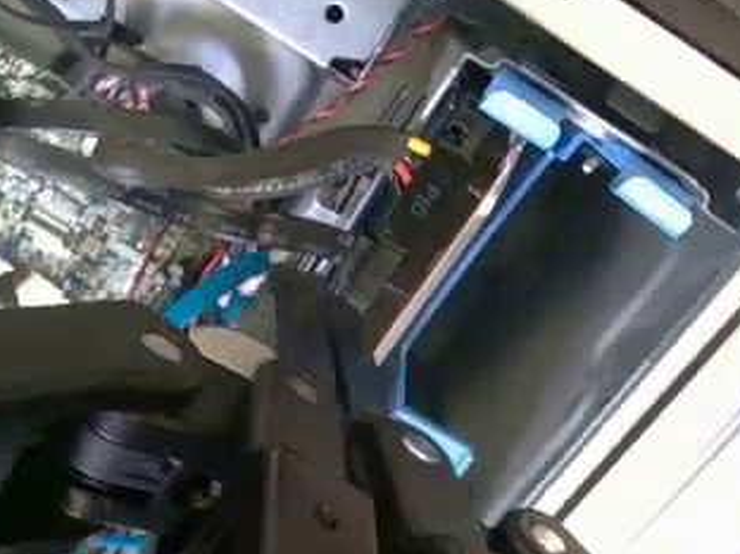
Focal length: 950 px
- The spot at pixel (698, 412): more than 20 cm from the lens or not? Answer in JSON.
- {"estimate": true}
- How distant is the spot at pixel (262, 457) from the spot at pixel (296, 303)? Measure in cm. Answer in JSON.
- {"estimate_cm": 5.1}
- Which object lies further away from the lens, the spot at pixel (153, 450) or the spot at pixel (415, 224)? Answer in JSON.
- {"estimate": "spot at pixel (415, 224)"}
